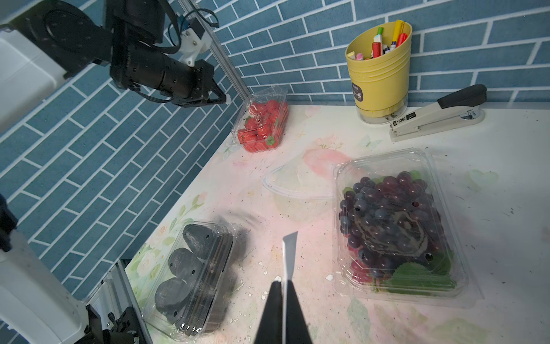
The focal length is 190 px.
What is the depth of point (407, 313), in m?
0.270
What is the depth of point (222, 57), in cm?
71.5
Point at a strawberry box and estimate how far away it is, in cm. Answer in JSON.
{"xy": [258, 129], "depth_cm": 54.3}
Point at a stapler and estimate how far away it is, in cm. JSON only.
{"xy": [455, 111], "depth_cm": 35.5}
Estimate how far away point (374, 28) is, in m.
0.399
